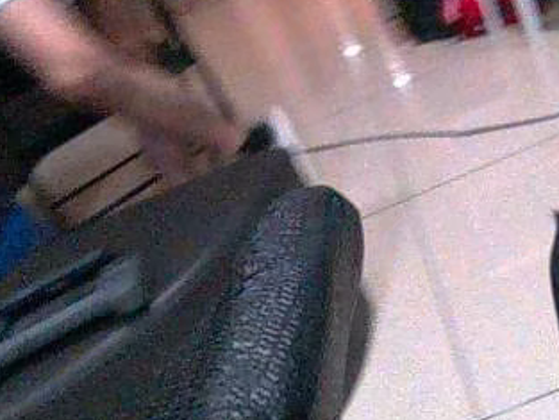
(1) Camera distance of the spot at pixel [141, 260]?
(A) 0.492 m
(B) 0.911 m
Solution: (B)
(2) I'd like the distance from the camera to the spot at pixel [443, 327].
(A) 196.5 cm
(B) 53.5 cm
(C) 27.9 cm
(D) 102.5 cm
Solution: (D)
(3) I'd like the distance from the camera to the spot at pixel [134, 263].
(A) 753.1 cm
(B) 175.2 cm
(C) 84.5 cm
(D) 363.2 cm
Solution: (C)
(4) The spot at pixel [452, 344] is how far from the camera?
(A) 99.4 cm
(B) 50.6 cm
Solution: (A)
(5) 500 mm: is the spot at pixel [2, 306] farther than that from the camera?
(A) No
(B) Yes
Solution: (B)
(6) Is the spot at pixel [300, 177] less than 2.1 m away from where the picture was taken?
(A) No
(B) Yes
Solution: (B)
